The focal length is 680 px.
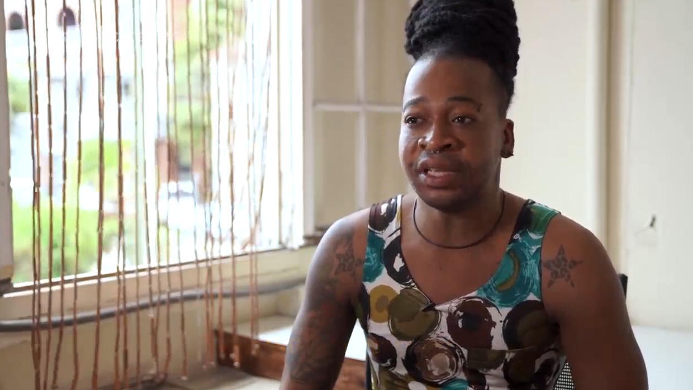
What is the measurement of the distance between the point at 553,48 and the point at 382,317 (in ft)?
5.68

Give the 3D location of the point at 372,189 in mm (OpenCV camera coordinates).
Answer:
(108, -24, 2813)

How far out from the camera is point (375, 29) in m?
2.75

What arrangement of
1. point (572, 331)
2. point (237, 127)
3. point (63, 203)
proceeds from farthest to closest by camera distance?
point (237, 127), point (63, 203), point (572, 331)

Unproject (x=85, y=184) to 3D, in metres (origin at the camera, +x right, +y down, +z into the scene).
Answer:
(-0.82, -0.03, 2.13)

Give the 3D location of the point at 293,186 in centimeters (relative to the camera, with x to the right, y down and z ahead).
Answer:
(-19, -3, 241)

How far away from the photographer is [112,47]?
6.55ft

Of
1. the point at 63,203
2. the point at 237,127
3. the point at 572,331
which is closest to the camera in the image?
the point at 572,331

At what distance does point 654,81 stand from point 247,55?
1.33 m

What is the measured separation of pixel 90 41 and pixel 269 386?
1133 mm

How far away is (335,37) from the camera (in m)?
2.54

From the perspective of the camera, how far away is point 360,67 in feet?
8.50

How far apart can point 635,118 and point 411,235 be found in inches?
57.8

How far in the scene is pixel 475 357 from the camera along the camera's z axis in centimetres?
103

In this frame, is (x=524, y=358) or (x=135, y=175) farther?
(x=135, y=175)

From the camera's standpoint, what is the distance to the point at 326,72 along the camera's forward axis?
98.6 inches

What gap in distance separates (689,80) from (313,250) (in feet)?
4.50

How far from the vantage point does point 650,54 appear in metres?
2.24

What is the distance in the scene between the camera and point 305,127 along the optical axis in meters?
2.39

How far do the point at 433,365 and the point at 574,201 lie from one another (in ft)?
5.19

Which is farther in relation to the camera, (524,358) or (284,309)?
(284,309)

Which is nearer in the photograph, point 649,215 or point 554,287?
point 554,287

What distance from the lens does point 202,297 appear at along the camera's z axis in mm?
2068
